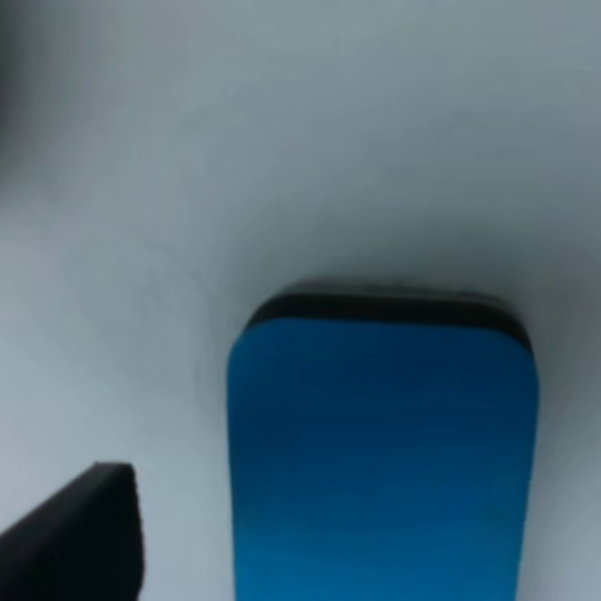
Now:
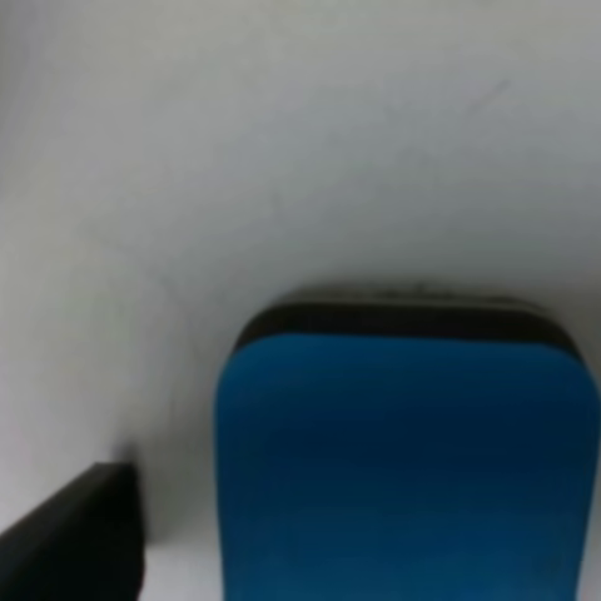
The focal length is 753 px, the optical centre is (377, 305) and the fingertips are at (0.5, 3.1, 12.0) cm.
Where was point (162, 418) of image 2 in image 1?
[189, 386]
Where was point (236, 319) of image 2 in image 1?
[247, 307]
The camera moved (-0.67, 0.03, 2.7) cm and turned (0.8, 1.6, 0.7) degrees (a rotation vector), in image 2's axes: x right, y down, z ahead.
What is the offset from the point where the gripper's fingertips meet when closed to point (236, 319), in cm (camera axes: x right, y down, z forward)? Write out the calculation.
Same point in image 1: (247, 307)
Lens distortion: small, but the point shifts too little to triangulate reliably
Depth ≈ 11.4 cm
Right of the camera = (x − centre x) × depth / focal length = (236 − 377) × 11.4 / 753 = -2.1 cm
Down from the camera = (y − centre y) × depth / focal length = (319 − 305) × 11.4 / 753 = 0.2 cm
From the fingertips = (right, down, depth) − fingertips = (-2.1, 0.2, 11.4) − (0.5, 3.1, 12.0) = (-2.6, -2.9, -0.6) cm
Between the fingers? no
